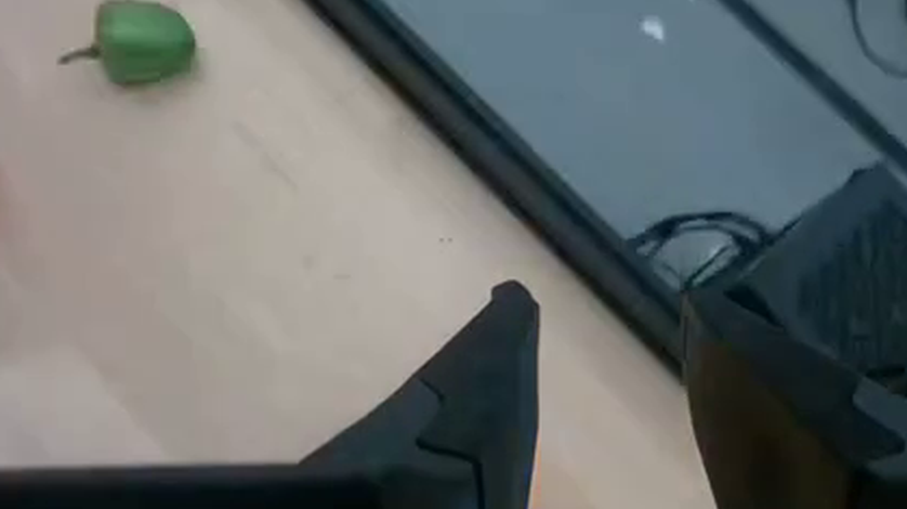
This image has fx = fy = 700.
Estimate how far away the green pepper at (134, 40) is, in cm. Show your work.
Real size ≈ 3.6 cm
Edge pixels: (117, 84), (149, 3)
Size in pixels = √((149 - 117)² + (84 - 3)²) = 87 px
Distance from the camera = focal length × real size / size in pixels = 700 × 3.6 / 87 = 29.0 cm
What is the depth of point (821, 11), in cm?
166.4
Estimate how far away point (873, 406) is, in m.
0.07
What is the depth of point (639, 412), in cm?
28.4
